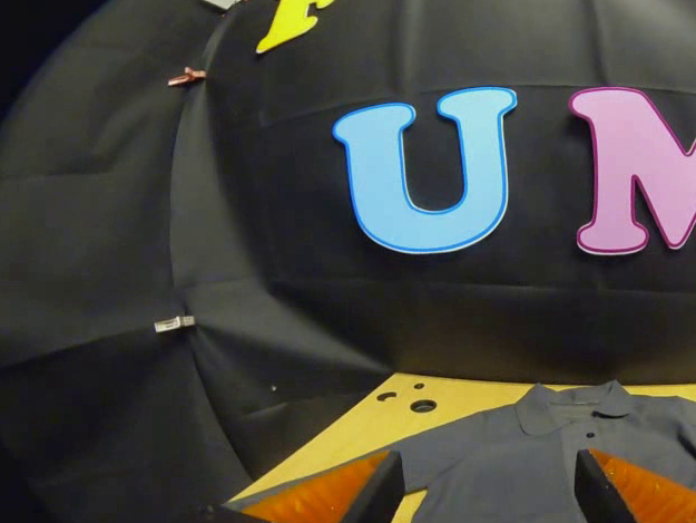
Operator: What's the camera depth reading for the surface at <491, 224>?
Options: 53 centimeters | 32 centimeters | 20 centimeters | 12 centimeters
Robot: 53 centimeters
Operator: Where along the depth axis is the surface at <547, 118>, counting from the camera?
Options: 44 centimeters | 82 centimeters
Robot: 44 centimeters
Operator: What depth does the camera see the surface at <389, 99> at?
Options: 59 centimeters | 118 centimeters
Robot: 59 centimeters
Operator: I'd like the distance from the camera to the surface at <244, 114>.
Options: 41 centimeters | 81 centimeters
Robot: 81 centimeters
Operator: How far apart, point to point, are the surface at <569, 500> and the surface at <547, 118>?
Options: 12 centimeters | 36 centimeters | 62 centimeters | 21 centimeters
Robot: 62 centimeters
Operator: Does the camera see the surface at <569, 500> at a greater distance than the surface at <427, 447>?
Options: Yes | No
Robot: No
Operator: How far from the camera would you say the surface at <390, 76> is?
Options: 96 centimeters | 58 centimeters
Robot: 58 centimeters
